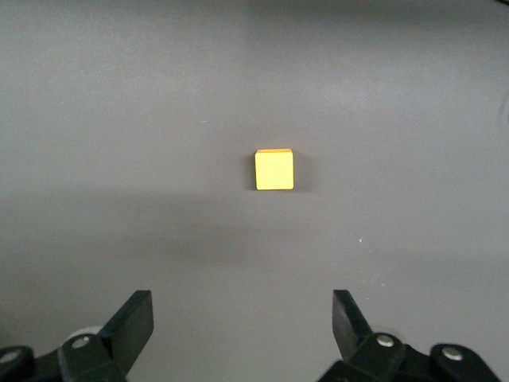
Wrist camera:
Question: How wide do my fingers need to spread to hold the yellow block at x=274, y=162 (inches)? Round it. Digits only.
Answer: 2

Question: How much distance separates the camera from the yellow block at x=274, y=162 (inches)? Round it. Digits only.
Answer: 16

